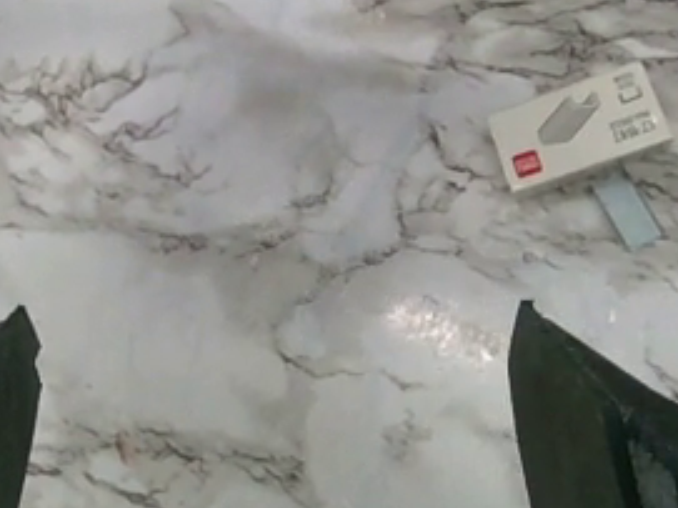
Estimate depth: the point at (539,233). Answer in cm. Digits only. 33.6
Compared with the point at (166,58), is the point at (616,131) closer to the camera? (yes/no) Yes
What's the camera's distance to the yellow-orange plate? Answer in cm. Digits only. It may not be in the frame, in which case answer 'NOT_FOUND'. NOT_FOUND
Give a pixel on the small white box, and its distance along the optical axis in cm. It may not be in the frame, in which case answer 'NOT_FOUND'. (581,131), 32.6 centimeters
